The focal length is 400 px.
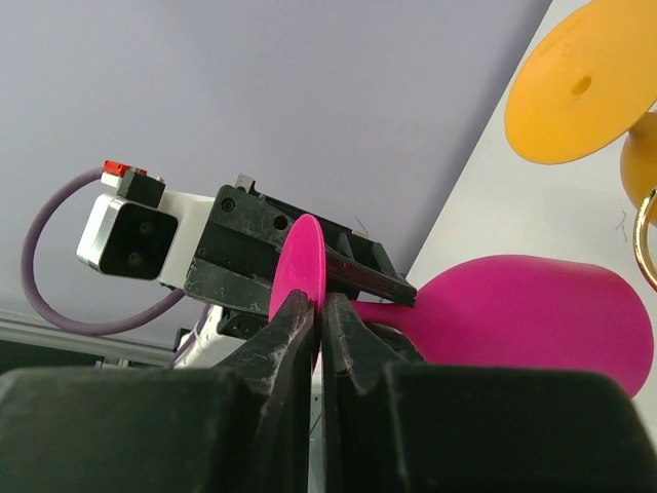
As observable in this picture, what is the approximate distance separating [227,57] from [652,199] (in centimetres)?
59.9

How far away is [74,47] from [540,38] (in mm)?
732

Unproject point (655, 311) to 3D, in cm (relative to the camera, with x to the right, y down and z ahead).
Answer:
(34.6, 7.2, 41.8)

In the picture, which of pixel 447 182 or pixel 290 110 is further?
pixel 447 182

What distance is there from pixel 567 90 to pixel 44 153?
677 mm

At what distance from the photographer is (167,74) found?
23.40 inches

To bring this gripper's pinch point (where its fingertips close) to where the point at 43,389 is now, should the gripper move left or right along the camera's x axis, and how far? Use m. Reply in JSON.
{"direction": "left", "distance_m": 0.020}

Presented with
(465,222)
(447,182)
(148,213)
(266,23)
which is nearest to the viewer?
(148,213)

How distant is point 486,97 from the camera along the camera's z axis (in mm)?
757

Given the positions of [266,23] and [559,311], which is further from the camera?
[266,23]

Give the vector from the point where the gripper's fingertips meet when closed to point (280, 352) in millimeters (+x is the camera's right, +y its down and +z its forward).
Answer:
(-7, 4, -65)

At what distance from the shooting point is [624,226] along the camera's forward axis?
1.545 ft

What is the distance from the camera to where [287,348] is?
0.283ft

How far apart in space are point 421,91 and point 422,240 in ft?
0.989

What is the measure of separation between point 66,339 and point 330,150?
1.869 feet

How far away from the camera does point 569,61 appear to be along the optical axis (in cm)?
18.1

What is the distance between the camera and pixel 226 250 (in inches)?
8.86

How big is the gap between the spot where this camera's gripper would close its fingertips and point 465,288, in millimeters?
80

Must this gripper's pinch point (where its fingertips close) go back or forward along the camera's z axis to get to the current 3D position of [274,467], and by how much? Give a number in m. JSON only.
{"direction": "back", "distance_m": 0.090}

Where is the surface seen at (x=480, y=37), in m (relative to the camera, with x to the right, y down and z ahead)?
(0.274, -0.364, 0.706)

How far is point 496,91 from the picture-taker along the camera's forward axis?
0.757 metres

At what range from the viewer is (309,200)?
748 mm

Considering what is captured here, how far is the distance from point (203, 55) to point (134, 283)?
1.340 feet

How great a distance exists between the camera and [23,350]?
0.694m

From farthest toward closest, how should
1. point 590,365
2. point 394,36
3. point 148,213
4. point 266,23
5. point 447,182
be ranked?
point 447,182
point 394,36
point 266,23
point 148,213
point 590,365

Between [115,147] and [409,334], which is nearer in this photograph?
[409,334]

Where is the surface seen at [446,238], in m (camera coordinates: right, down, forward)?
(0.224, -0.008, 0.752)
